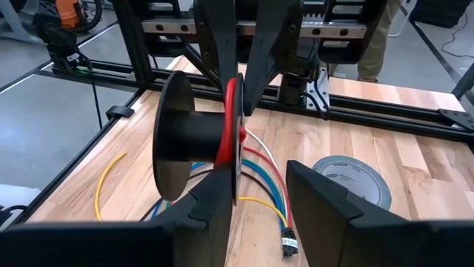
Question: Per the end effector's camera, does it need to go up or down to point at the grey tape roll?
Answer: Down.

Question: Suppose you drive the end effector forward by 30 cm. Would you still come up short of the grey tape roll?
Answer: No.

